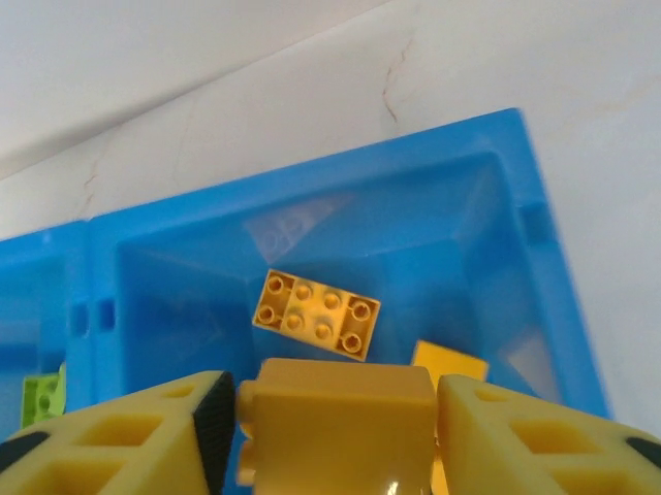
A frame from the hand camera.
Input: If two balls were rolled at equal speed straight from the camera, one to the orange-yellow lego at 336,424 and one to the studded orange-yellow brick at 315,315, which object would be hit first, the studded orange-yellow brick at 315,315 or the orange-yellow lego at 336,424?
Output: the orange-yellow lego
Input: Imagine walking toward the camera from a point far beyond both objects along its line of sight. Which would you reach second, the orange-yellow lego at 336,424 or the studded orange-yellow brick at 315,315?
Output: the orange-yellow lego
